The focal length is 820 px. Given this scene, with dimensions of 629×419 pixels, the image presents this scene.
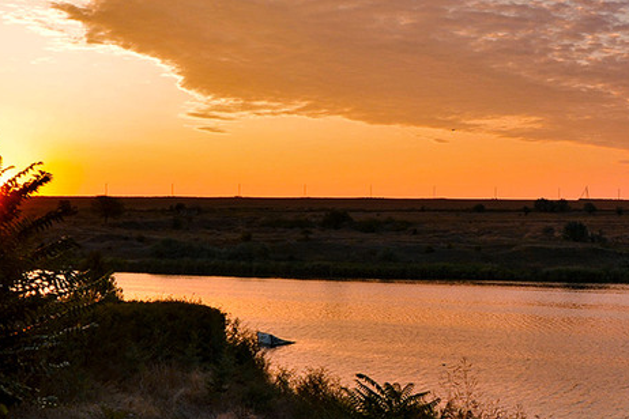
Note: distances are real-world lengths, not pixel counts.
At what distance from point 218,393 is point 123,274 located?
51.1 metres

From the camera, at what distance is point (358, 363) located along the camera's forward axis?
91.8 feet

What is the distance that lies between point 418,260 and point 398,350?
4424 cm

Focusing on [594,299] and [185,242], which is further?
[185,242]

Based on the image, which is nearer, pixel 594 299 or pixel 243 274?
pixel 594 299

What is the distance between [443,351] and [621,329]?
12560 millimetres

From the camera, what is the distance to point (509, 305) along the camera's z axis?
160 ft

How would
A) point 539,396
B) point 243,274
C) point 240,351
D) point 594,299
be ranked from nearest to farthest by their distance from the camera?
point 240,351 → point 539,396 → point 594,299 → point 243,274

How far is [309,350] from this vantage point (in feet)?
101

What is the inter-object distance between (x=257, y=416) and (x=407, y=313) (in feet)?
92.1

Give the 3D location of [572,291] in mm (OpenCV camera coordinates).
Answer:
(19011, 6115, 58401)

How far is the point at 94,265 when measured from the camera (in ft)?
68.4

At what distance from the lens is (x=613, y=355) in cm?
3102

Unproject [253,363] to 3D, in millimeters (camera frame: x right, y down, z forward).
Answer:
(-1361, 3614, 19353)

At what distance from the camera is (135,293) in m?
47.3

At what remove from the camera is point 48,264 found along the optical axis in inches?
387

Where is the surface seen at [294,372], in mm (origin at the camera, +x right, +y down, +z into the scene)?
(-548, 4969, 25117)

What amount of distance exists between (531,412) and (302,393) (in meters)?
7.40

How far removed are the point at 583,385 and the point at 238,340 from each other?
11.8m

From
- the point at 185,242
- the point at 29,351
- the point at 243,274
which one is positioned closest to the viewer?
the point at 29,351

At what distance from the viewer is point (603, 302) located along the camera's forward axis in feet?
167

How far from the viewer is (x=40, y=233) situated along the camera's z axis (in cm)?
1022
